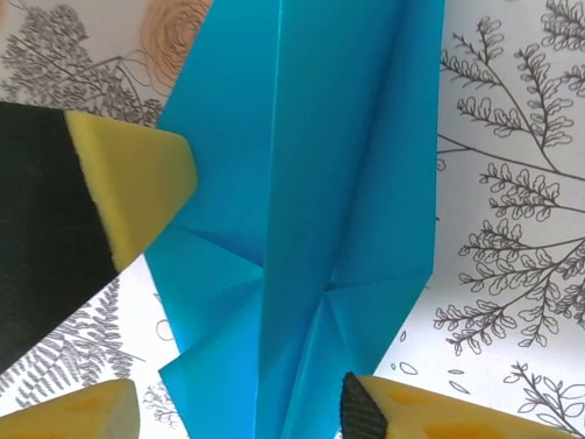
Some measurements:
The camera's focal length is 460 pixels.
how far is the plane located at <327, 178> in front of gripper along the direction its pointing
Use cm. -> 3.7 cm
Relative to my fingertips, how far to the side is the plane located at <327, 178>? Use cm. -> Right: 2.1 cm
